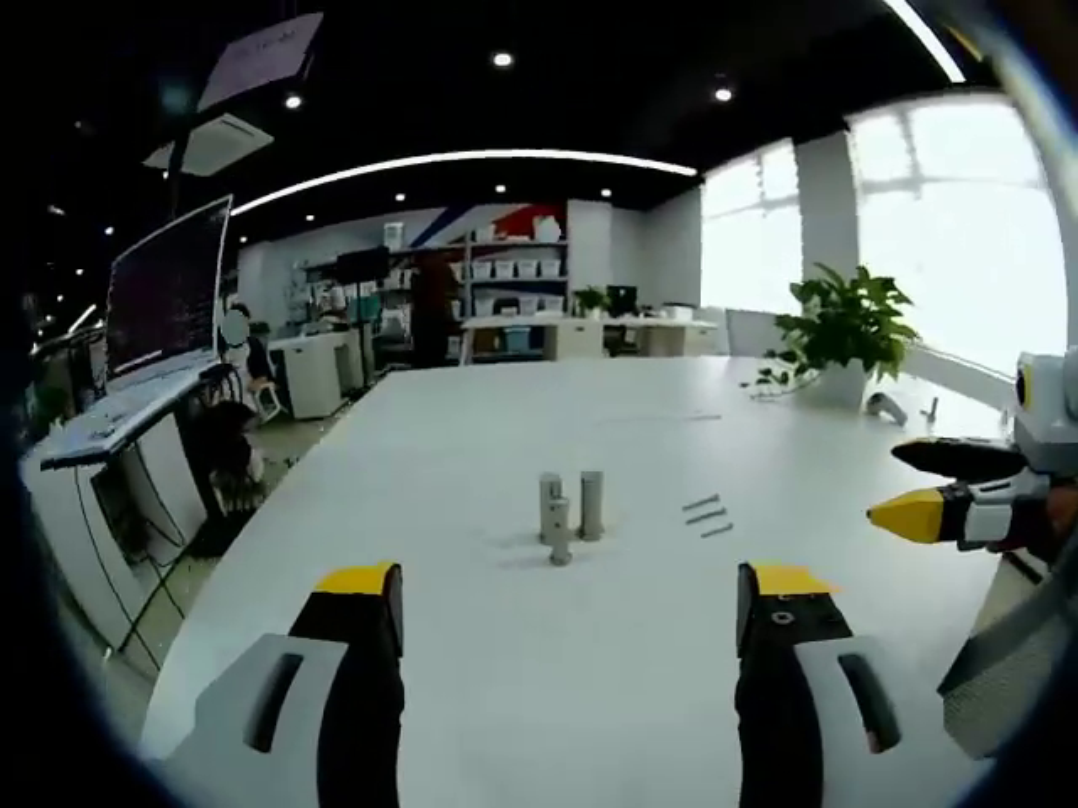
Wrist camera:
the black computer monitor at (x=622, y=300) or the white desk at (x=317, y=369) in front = The white desk.
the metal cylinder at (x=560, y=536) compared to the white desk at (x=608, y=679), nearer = The white desk.
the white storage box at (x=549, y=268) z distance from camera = 511cm.
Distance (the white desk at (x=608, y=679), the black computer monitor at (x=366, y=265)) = 405cm.
